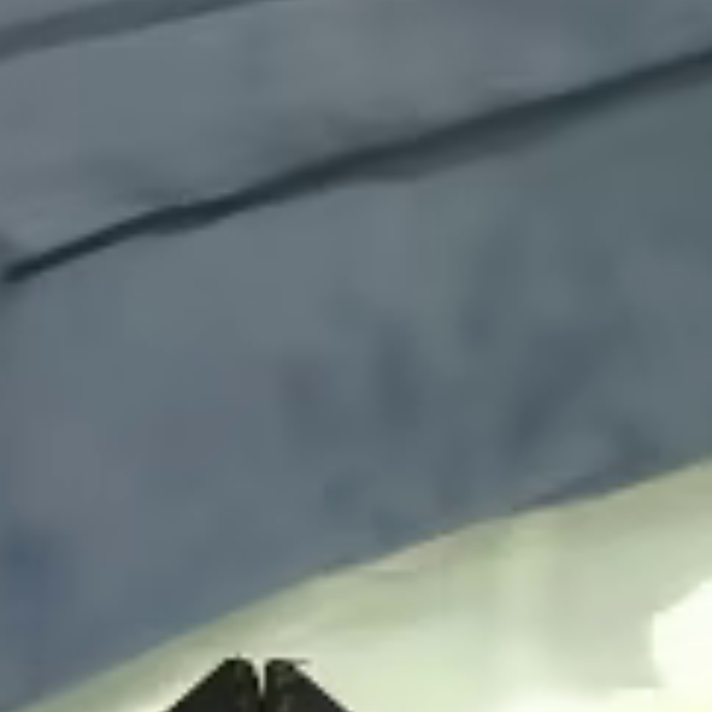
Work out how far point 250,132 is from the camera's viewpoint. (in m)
0.311 m.

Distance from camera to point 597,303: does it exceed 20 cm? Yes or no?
Yes.

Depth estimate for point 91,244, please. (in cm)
29.3 cm.

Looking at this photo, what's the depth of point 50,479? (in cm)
29.0 cm.

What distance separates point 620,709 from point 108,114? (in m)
0.206 m.

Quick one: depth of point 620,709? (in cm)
37.6 cm.

